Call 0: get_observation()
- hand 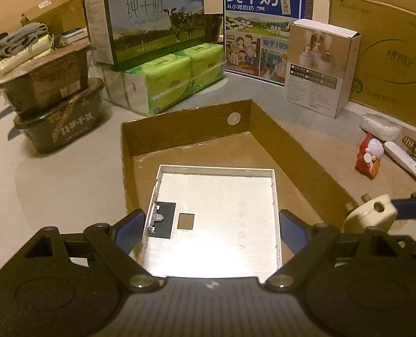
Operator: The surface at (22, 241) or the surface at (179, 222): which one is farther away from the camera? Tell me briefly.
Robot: The surface at (22, 241), I'd say.
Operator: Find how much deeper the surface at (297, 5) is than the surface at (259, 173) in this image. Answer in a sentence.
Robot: The surface at (297, 5) is farther by 0.243 meters.
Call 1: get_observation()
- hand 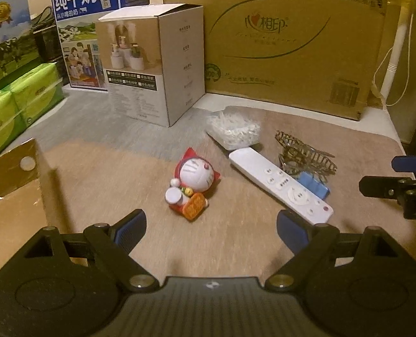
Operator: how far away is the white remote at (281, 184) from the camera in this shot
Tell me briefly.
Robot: 0.269 meters or so.
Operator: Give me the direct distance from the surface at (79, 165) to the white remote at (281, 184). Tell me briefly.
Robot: roughly 0.279 meters
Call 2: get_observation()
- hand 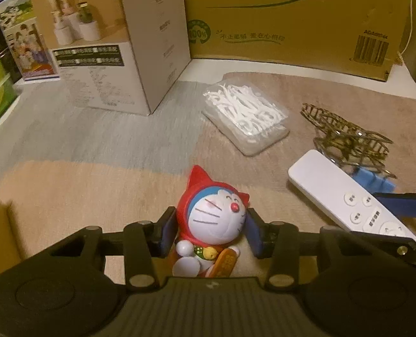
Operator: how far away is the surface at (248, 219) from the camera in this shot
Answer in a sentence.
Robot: The surface at (248, 219) sits about 0.135 meters away.
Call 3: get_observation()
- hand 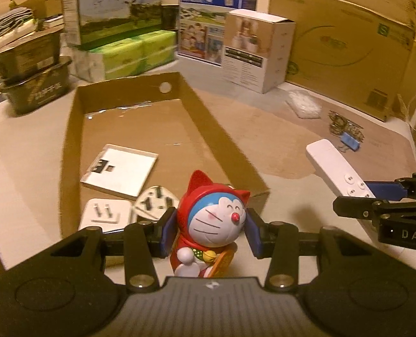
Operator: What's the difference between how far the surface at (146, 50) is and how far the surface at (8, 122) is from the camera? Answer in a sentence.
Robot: My estimate is 0.155 meters.
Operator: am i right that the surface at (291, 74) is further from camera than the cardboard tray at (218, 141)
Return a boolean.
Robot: true
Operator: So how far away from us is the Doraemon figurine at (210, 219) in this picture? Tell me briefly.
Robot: 0.131 meters.
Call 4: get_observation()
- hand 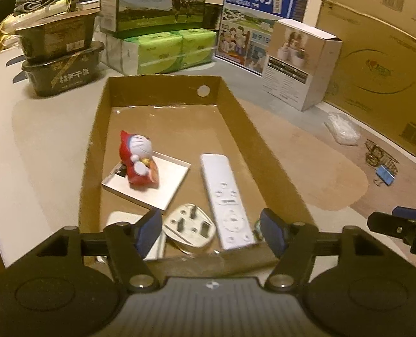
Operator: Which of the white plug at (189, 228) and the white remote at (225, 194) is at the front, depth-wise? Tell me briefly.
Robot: The white plug, I think.
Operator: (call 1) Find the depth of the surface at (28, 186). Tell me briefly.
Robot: Depth: 0.278 meters.
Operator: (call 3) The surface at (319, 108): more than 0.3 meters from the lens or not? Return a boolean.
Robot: true
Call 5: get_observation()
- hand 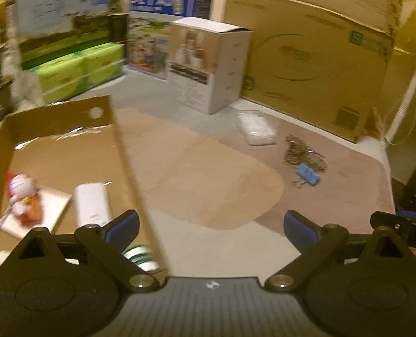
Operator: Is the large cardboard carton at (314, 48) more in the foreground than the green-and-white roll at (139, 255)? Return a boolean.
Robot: false
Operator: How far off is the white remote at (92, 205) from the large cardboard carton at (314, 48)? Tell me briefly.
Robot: Approximately 0.500 meters.
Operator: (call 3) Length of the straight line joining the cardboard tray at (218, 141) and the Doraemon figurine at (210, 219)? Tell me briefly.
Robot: Looks like 0.223 meters.
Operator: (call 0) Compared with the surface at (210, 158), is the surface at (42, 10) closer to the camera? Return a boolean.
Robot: false
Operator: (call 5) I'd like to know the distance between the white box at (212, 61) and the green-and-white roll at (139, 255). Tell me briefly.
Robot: Approximately 0.364 meters.
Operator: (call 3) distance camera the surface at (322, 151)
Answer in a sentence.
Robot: It's 0.222 meters away.
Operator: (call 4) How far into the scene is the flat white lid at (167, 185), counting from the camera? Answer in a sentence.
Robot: The flat white lid at (167, 185) sits about 0.298 meters away.
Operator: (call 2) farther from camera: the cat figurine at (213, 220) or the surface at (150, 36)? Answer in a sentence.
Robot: I'd go with the surface at (150, 36).
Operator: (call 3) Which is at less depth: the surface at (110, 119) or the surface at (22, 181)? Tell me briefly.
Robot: The surface at (22, 181), it seems.
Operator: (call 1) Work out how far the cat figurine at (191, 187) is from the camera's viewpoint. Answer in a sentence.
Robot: I'd estimate 0.253 meters.
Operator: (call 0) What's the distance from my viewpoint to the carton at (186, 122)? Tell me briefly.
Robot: Looks like 0.360 meters.
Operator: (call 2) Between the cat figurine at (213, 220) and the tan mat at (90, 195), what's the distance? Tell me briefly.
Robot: 0.129 meters
